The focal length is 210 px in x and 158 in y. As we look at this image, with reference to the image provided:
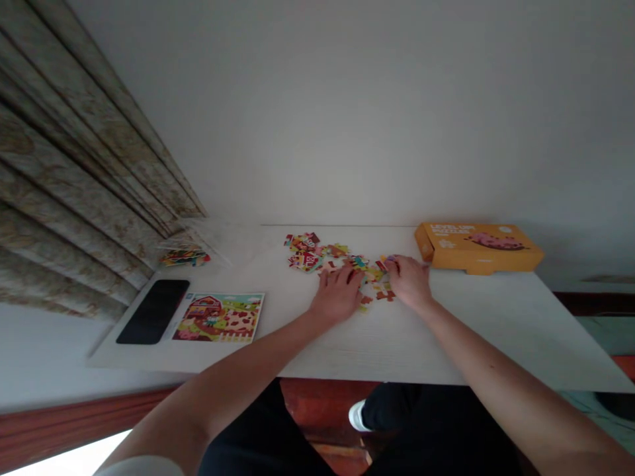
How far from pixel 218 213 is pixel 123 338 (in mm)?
417

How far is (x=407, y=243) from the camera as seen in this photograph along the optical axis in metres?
0.596

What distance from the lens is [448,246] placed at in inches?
18.73

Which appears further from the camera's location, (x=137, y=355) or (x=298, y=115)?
(x=298, y=115)

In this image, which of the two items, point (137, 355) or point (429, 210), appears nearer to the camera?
point (137, 355)

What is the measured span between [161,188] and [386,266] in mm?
565

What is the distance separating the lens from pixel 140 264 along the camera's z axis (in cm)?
43.9

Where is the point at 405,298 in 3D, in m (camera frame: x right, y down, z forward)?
(0.169, 0.153, 0.400)

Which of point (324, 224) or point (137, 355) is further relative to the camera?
point (324, 224)

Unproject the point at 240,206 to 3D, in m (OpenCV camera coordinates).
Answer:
(-0.223, -0.122, 0.593)

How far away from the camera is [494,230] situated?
20.59 inches

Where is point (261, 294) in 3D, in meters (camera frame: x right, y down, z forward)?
(-0.122, 0.162, 0.441)

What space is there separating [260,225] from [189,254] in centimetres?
20.3

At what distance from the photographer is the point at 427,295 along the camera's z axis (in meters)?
0.390

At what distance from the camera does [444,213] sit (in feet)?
2.099

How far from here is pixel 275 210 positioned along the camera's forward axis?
0.600 m

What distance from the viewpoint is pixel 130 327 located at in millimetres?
406

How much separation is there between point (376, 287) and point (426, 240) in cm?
19.5

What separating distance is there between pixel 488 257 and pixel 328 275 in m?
0.360

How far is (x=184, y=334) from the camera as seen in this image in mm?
389

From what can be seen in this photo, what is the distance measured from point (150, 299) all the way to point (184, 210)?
0.988 feet
